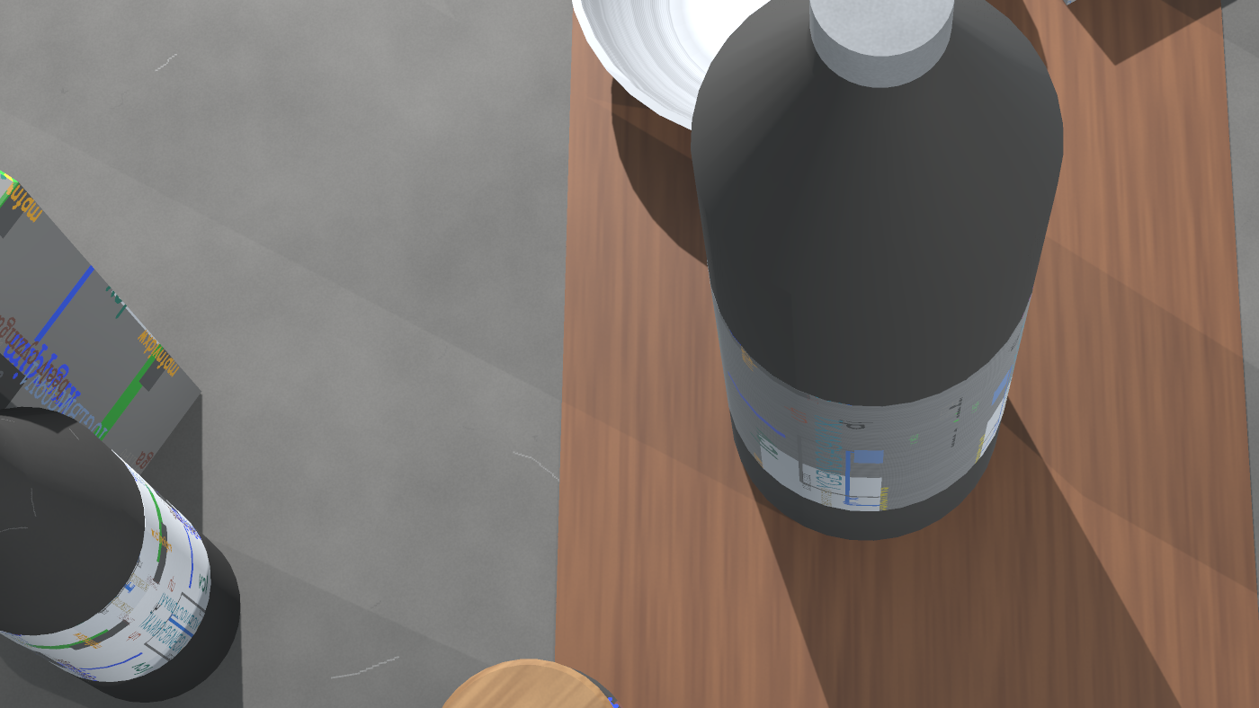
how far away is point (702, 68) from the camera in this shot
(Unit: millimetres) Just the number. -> 828
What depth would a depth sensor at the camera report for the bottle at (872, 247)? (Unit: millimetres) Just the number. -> 543
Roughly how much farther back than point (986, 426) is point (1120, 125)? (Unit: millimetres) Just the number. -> 107
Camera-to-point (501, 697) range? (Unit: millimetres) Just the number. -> 665
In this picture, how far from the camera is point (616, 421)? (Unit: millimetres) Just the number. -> 797
